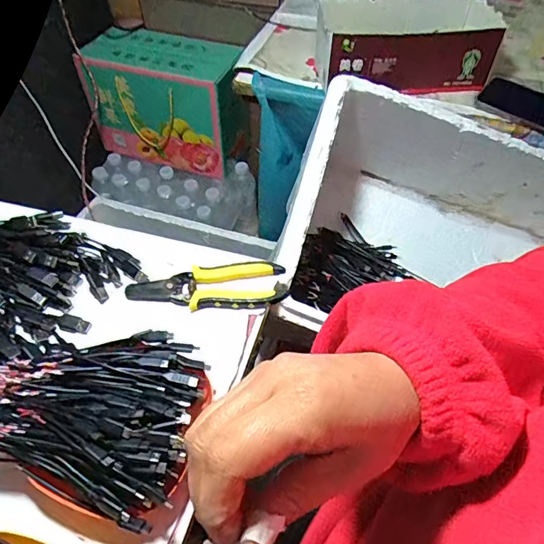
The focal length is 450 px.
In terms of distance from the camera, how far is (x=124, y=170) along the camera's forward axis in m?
1.059

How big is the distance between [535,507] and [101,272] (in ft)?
1.428

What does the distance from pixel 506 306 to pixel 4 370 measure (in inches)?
15.23

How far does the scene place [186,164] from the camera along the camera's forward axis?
3.364 feet

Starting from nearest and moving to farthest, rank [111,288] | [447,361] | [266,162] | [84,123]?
[447,361]
[111,288]
[266,162]
[84,123]

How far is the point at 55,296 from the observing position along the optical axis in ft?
1.542

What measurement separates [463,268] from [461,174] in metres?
0.172

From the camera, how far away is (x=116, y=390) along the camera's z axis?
36.9 cm

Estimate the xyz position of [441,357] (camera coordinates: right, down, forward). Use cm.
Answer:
(8.6, 4.4, 22.9)

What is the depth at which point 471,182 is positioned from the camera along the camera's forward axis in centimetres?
71.3

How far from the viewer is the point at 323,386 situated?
0.187 m

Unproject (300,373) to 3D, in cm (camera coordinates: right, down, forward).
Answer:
(1.2, 4.4, 19.3)

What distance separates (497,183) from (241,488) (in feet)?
2.191

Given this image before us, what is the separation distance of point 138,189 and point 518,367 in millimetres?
929

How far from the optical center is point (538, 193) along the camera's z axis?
0.682m

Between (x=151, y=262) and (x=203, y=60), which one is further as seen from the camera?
(x=203, y=60)

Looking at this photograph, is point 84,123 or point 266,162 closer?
point 266,162

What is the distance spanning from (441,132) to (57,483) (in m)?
0.605

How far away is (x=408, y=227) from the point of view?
79.4 centimetres

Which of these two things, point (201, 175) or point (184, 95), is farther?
point (201, 175)

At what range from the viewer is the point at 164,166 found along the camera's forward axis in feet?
3.439

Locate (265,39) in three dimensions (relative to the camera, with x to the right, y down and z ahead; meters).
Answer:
(-0.011, -0.396, 0.765)

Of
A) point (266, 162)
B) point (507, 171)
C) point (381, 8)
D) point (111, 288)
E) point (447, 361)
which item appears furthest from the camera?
point (266, 162)
